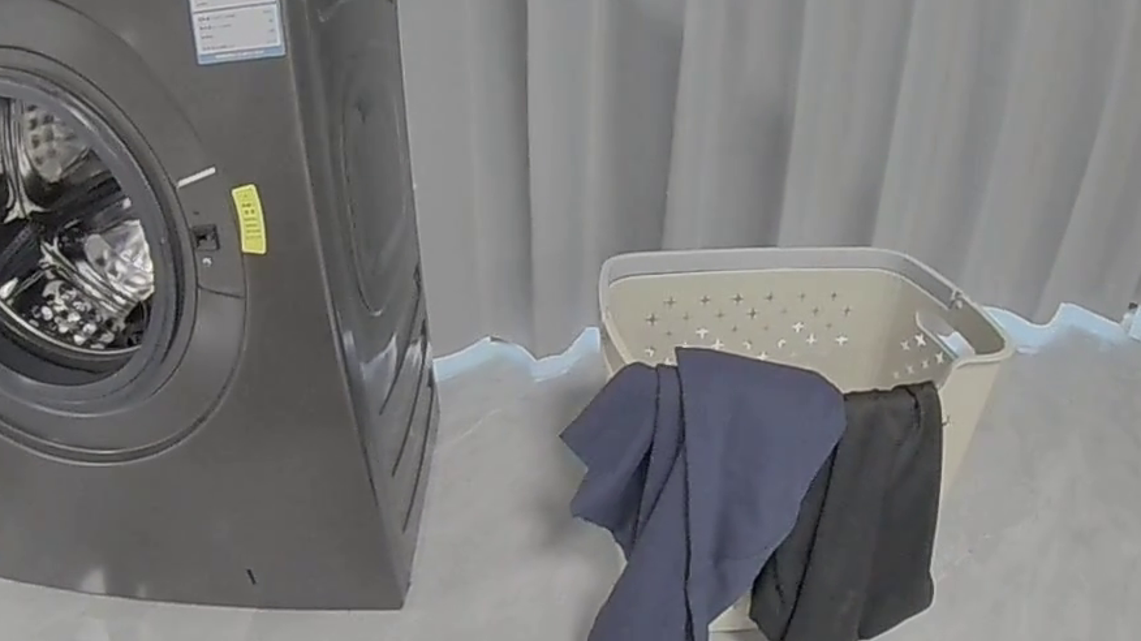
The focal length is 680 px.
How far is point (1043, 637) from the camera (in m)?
0.65
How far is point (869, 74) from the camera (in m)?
1.01
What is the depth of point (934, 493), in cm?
55.2
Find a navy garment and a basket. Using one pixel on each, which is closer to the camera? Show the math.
Navy garment: pixel (701, 450), depth ~ 50.8 cm
Basket: pixel (866, 318), depth ~ 78.4 cm
Depths: 50.8 < 78.4
Closer to the camera: navy garment
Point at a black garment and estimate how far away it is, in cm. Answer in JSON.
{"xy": [848, 575], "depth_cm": 56.2}
